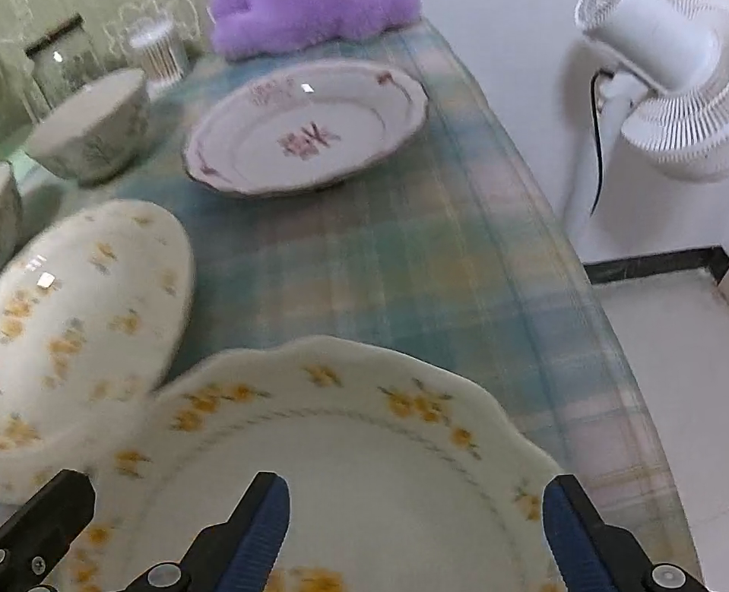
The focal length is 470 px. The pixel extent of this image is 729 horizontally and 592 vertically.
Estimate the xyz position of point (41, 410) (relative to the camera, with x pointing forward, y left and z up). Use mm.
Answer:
(230, 199, -60)

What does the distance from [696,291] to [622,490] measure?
3.835 ft

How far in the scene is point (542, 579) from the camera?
134mm

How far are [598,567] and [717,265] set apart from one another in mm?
1345

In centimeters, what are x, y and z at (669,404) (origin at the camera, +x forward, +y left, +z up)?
(87.2, -68.5, -22.8)

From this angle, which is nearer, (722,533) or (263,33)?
(263,33)

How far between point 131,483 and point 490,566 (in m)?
0.154

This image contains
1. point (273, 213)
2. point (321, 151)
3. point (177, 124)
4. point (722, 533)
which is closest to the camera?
point (273, 213)

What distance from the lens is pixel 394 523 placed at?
0.172 metres

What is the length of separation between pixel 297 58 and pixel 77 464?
43.3cm

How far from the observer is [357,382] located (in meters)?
0.187

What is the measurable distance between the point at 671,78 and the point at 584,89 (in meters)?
0.239

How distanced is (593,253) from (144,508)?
1.046 m

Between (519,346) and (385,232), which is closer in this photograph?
(519,346)

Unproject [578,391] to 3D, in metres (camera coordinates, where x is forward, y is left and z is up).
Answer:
(0.197, -0.099, -0.043)

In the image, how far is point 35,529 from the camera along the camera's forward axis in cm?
8.9

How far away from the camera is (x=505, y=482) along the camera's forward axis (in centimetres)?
15.5

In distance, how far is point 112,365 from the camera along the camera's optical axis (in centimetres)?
23.7

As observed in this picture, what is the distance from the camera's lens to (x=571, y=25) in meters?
0.549

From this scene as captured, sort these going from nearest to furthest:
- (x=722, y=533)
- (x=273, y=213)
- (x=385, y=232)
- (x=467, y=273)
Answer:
(x=467, y=273) → (x=385, y=232) → (x=273, y=213) → (x=722, y=533)

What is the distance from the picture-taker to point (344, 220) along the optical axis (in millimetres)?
286

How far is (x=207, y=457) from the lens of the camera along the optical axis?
18.8 cm
